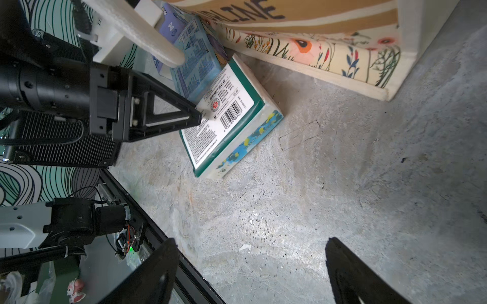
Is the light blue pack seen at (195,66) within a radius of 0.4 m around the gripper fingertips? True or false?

true

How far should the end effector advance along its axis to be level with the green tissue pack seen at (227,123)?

roughly 0.144 m

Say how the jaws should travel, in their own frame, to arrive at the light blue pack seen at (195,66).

0.087 m to the left; 0.078 m up; 0.241 m forward

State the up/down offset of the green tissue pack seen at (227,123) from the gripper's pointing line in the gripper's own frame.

0.020 m up

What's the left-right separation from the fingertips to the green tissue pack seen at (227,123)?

0.028 m to the left

